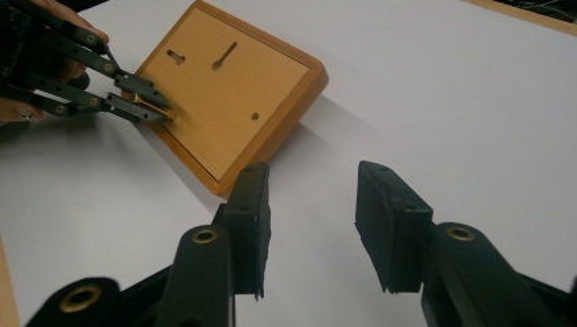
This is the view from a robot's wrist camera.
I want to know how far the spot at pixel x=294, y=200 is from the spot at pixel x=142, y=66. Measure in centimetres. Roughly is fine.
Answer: about 20 cm
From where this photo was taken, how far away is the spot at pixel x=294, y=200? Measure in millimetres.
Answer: about 218 mm
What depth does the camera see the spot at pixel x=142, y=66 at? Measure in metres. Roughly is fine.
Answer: about 0.29 m
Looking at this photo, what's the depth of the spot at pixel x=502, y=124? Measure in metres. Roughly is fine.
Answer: about 0.24 m
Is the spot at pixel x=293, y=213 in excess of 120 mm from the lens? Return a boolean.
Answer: true
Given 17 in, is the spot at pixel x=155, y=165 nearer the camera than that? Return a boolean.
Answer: true
